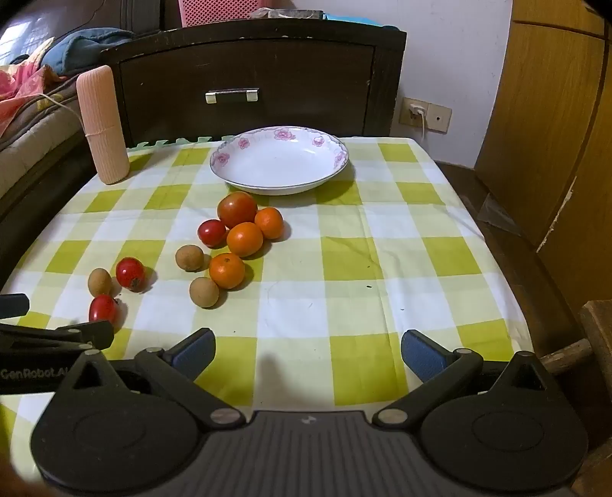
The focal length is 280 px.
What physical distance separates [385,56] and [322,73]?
0.109m

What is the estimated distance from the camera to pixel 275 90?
411 mm

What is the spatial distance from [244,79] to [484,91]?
31.61 inches

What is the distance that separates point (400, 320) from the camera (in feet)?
0.755

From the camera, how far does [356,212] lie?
0.328 meters

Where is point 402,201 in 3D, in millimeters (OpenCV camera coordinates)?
(120, -83, 345)

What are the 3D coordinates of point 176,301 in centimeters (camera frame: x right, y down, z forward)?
(-11.9, 3.2, 23.6)

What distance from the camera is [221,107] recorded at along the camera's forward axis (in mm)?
429

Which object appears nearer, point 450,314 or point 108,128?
point 450,314

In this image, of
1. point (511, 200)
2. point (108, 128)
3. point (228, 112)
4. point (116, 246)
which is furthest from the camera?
point (511, 200)

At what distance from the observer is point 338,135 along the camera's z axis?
46.9 centimetres

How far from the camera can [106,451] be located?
36 mm

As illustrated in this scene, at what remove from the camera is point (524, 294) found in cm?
59.5

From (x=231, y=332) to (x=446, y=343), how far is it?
0.178 meters

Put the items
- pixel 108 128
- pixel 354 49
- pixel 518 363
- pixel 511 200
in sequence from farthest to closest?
pixel 511 200, pixel 354 49, pixel 108 128, pixel 518 363

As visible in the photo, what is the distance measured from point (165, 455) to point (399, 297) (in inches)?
9.23

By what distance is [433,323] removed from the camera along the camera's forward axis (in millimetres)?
227

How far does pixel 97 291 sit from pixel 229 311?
0.438 feet

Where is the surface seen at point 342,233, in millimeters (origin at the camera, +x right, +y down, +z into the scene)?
(36, -34, 302)

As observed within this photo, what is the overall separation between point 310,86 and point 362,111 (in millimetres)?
100

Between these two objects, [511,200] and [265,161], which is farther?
[511,200]

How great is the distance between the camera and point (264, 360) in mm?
205

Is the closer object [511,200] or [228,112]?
[228,112]
